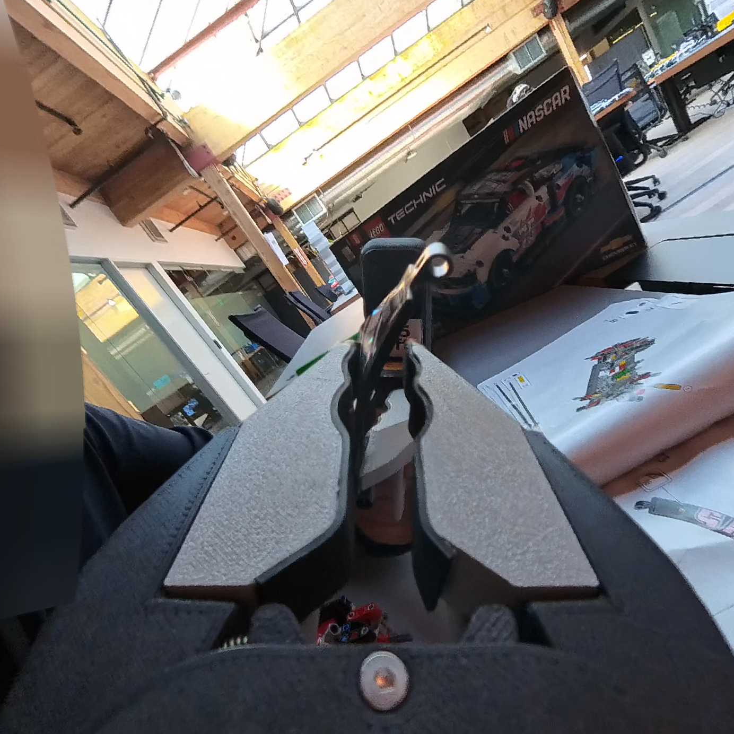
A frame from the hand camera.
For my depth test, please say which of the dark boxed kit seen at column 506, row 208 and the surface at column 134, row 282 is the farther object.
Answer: The surface at column 134, row 282
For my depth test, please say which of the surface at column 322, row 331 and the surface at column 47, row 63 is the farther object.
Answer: The surface at column 47, row 63
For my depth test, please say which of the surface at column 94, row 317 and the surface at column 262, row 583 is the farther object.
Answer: The surface at column 94, row 317
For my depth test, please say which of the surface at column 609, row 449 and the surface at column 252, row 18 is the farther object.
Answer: The surface at column 252, row 18
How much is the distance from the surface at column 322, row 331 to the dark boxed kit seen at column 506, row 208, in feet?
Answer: 3.3 feet
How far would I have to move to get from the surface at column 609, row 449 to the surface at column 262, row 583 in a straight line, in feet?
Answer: 0.9 feet
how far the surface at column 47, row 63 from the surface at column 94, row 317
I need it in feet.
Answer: 6.9 feet
